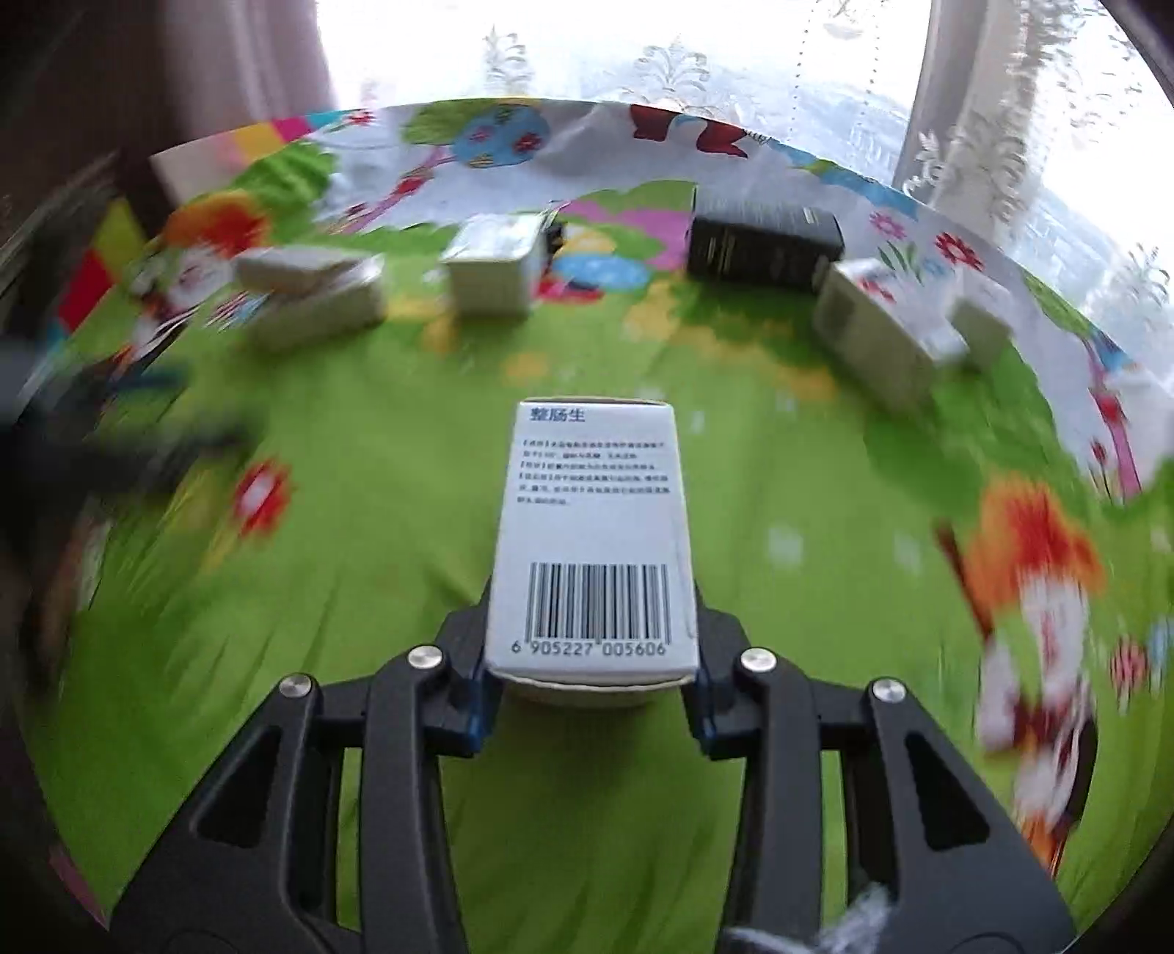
width of the white barcode box at pixel [593, 543]?
Answer:
3.9 cm.
Which is farther out, the white carton at pixel [491, 275] or the white barcode box at pixel [593, 543]?
Answer:
The white carton.
depth from camera for the black box at pixel [763, 245]
Answer:
20.4 cm.
